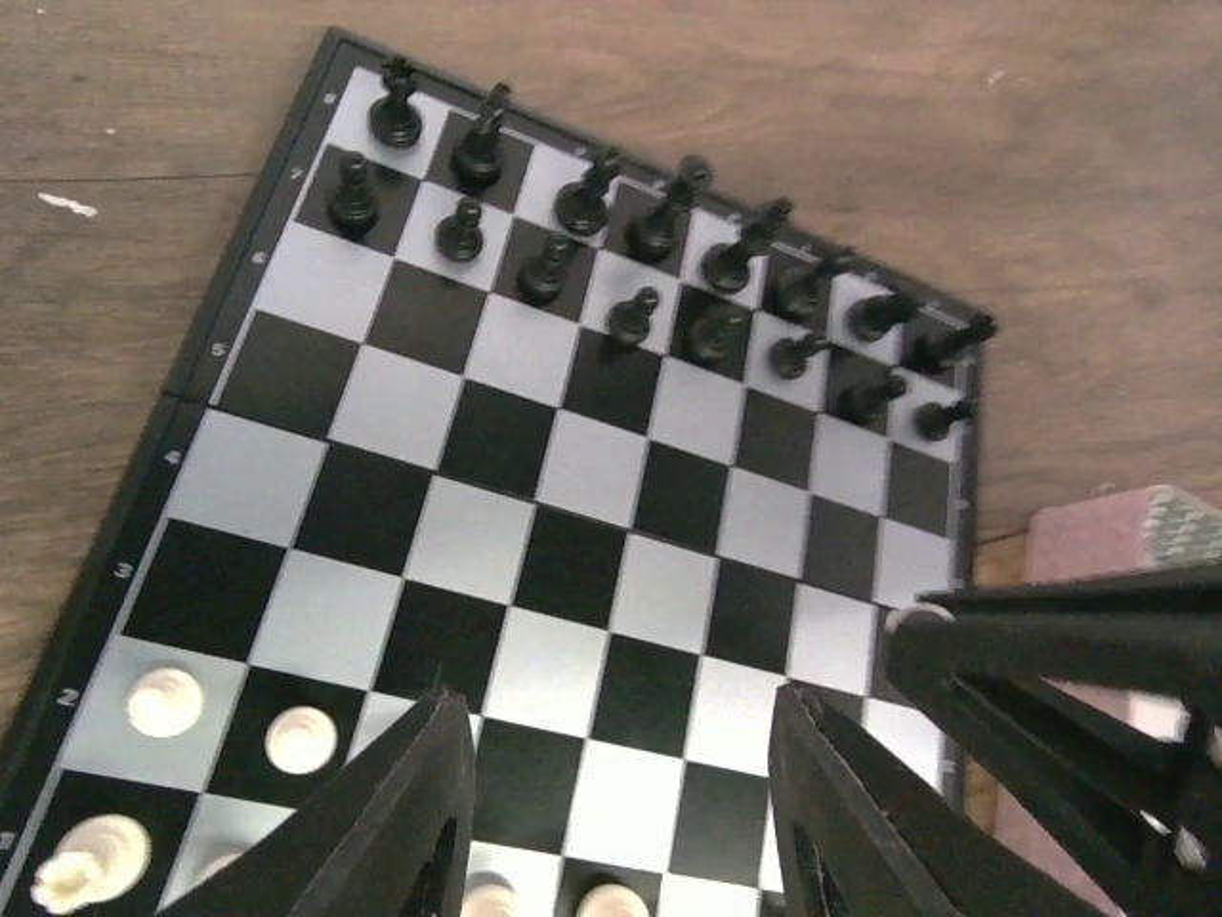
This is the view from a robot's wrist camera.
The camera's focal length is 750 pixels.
Could you tell me the width of the cream-white pawn at (302, 736) in cm?
1.7 cm

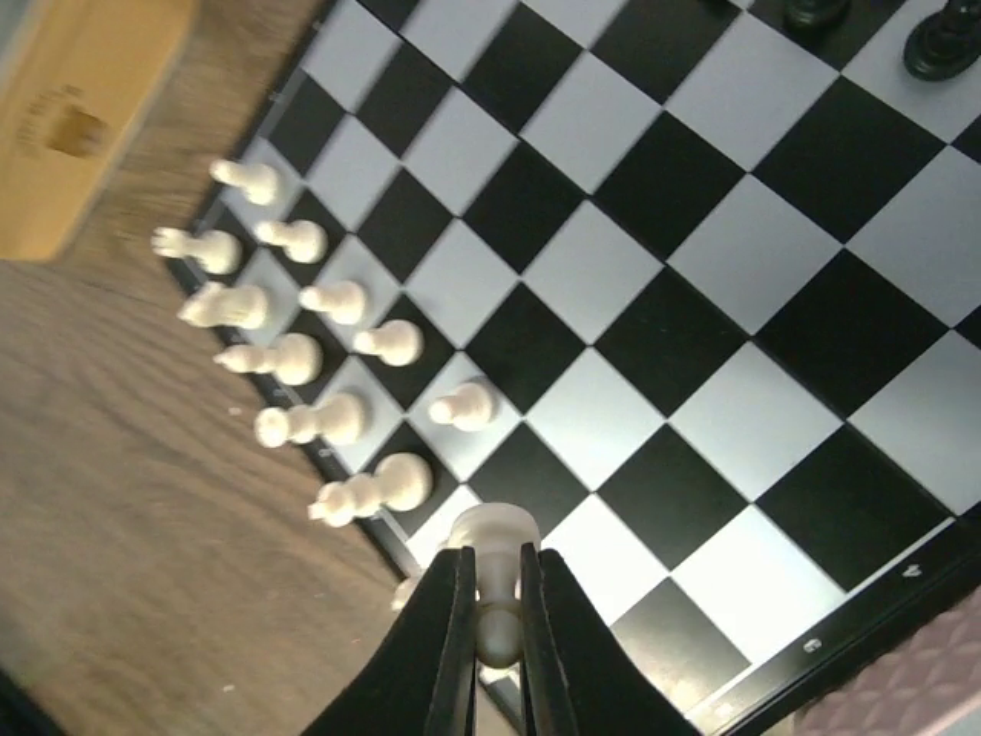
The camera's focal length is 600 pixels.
Could you tell me the width of the white pawn at (396, 341) in cm?
1.4 cm

